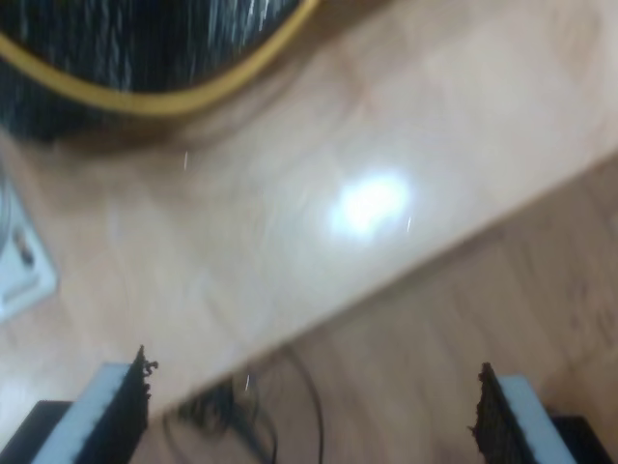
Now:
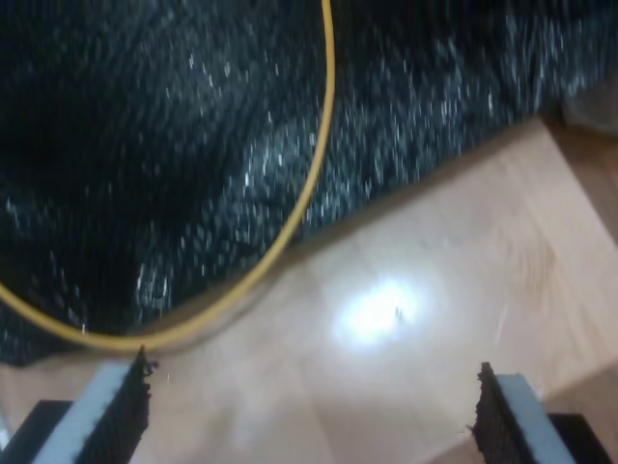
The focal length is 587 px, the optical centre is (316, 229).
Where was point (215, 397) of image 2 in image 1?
[253, 187]
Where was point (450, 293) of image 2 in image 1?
[494, 65]
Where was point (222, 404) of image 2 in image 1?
[260, 193]
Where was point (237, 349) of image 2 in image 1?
[271, 137]
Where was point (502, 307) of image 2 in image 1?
[549, 76]
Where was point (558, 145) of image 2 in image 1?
out of view
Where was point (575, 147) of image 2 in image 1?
out of view
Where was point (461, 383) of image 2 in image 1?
[508, 156]
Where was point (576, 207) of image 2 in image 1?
out of view
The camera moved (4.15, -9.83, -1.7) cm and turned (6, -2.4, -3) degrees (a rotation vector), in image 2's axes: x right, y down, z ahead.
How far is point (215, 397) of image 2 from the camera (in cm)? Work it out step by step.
Match in image 1: (253, 187)
Lens distortion: small
With the camera's turn undone = (253, 187) rotated by (-6, 2.4, 3) degrees = (279, 246)
Shift in y = 246 - 397 = -151 px
Pixels from centre = 246 - 229 = 17 px
Depth = (focal length × move down - pixels from centre × move ahead) / shift = (587 × (-9.83) - 17 × (-1.7)) / (-151) = (-5770.21 - (-28.9)) / (-151) = -5741.31 / (-151) = 38.0 cm
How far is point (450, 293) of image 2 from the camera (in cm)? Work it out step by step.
Match in image 1: (494, 65)
Lens distortion: small
With the camera's turn undone = (494, 65) rotated by (-6, 2.4, 3) degrees = (524, 138)
Shift in y = 138 - 293 = -155 px
Pixels from centre = 138 - 229 = -91 px
Depth = (focal length × move down - pixels from centre × move ahead) / shift = (587 × (-9.83) - (-91) × (-1.7)) / (-155) = (-5770.21 - 154.7) / (-155) = -5924.91 / (-155) = 38.2 cm
